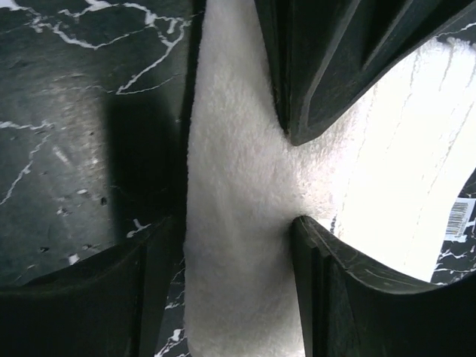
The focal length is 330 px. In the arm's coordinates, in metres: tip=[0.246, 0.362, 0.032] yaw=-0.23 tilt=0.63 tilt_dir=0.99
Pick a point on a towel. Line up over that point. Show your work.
Towel: pixel (263, 181)
Spot straight below the gripper: (233, 221)
Gap right in the picture ≈ 0.011 m
Gap up in the picture ≈ 0.021 m
Picture right, in the arm's axes = (cos(yaw), sin(yaw)) = (cos(-0.23), sin(-0.23)) = (0.974, -0.228)
Picture up, in the arm's axes = (-sin(yaw), cos(yaw)) = (0.228, 0.974)
Move = gap right · picture right + gap up · picture up = 0.011 · (0.974, -0.228) + 0.021 · (0.228, 0.974) = (0.016, 0.018) m
Target = tip + move = (0.246, 0.362) + (0.016, 0.018) = (0.262, 0.380) m
Length of the move = √(0.016² + 0.018²) = 0.024 m
Lined up already (within 0.02 m)? 0.024 ≥ 0.02, so no
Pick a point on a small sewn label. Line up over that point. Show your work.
Small sewn label: pixel (463, 205)
Spot straight below the gripper: (233, 221)
Gap right in the picture ≈ 0.153 m
Gap up in the picture ≈ -0.012 m (measured parallel to the ground, though from here the point appears above the landing spot)
Picture right, in the arm's axes = (cos(yaw), sin(yaw)) = (cos(-0.23), sin(-0.23)) = (0.974, -0.228)
Picture up, in the arm's axes = (-sin(yaw), cos(yaw)) = (0.228, 0.974)
Move = gap right · picture right + gap up · picture up = 0.153 · (0.974, -0.228) + (-0.012) · (0.228, 0.974) = (0.146, -0.047) m
Target = tip + move = (0.246, 0.362) + (0.146, -0.047) = (0.392, 0.315) m
Length of the move = √(0.146² + (-0.047)²) = 0.153 m
Lined up already (within 0.02 m)? 0.153 ≥ 0.02, so no
